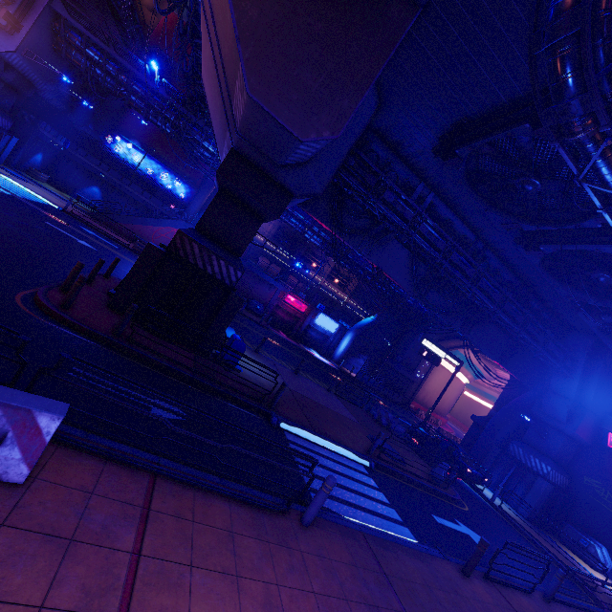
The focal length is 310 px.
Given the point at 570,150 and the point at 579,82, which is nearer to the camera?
the point at 579,82

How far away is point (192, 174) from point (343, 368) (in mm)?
34921

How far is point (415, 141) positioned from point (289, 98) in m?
8.24

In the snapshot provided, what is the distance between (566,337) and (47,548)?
28.0 m

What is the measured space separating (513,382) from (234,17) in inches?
1238

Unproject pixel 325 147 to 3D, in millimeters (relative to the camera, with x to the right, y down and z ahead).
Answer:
(739, -5964, 11531)

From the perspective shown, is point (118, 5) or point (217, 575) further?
point (118, 5)

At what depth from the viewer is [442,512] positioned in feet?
40.4

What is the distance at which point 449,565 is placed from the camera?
26.9ft

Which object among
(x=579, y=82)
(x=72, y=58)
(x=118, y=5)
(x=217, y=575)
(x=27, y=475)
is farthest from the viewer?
(x=118, y=5)

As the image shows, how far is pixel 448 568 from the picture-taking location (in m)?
8.00

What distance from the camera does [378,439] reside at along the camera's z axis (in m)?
12.8

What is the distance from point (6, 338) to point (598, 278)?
779 inches

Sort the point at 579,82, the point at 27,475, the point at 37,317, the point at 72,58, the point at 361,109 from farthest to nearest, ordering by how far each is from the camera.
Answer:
the point at 72,58, the point at 361,109, the point at 37,317, the point at 579,82, the point at 27,475

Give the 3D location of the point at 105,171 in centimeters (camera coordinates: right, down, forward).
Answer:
(-2314, -1552, 3534)

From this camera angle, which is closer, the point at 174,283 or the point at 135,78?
the point at 174,283

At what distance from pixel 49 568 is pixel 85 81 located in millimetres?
43556

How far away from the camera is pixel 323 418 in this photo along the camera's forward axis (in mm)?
13828

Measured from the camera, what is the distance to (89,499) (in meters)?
4.07

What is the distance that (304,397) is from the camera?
15.2m

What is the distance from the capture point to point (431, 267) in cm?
1898

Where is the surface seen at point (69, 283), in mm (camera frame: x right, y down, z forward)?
(-7559, -718, 9773)

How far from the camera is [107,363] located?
778 centimetres
